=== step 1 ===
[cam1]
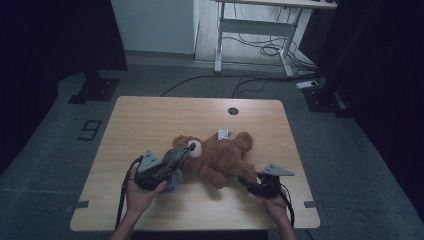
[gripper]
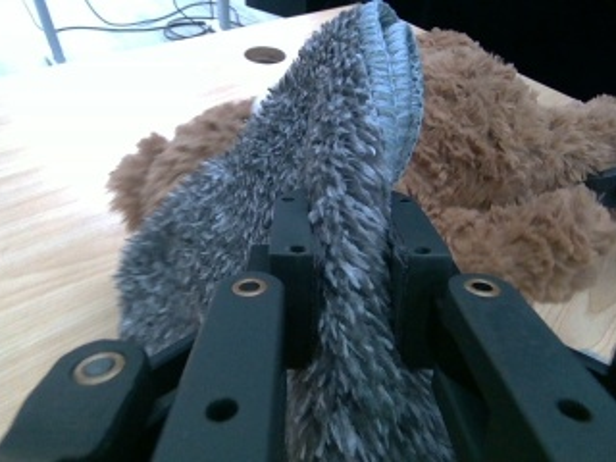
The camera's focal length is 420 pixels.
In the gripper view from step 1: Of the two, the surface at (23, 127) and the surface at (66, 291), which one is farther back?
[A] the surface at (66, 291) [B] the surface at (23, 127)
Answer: B
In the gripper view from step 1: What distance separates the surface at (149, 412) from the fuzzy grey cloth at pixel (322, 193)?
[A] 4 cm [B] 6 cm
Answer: B
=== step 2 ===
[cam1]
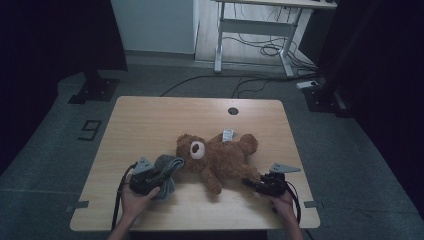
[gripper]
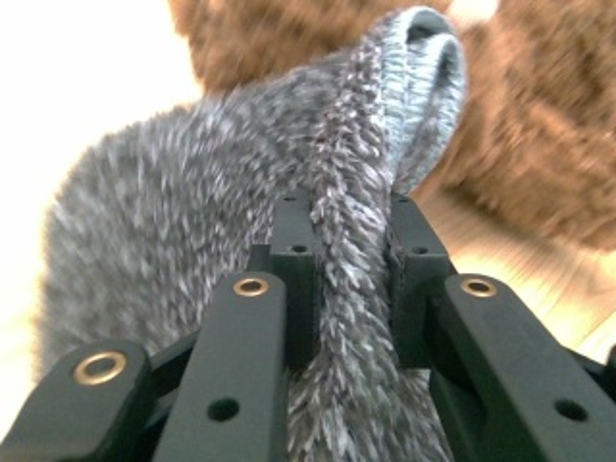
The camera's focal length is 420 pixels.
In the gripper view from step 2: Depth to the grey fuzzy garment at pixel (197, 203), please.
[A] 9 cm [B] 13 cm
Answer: B
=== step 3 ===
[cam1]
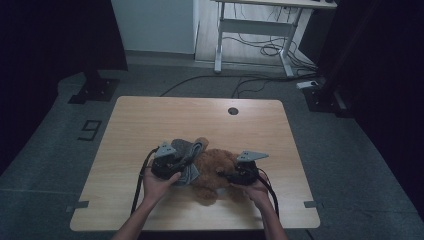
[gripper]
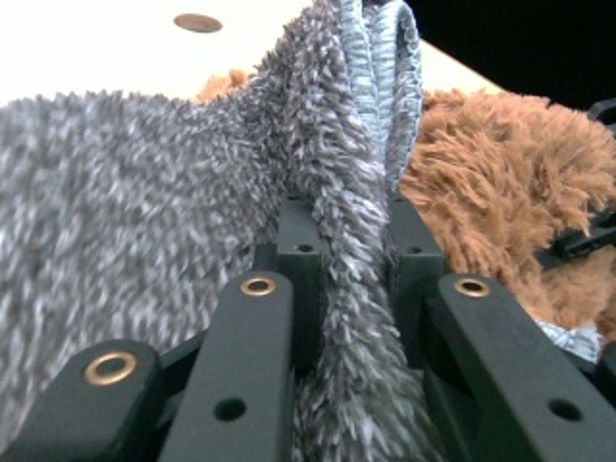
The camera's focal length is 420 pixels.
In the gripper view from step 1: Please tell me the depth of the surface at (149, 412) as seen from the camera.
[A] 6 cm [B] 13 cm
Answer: A
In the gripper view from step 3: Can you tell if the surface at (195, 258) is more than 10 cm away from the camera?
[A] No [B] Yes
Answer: B
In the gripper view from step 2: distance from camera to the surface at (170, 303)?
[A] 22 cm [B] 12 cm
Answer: B
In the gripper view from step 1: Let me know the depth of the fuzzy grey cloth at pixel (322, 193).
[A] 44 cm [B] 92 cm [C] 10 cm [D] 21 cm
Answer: C
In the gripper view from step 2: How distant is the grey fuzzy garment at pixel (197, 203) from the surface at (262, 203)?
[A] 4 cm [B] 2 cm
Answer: B
